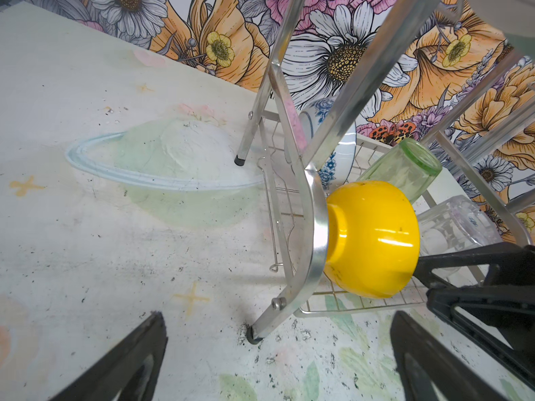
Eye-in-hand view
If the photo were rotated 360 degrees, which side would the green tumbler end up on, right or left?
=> Right
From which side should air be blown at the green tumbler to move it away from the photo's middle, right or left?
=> Left
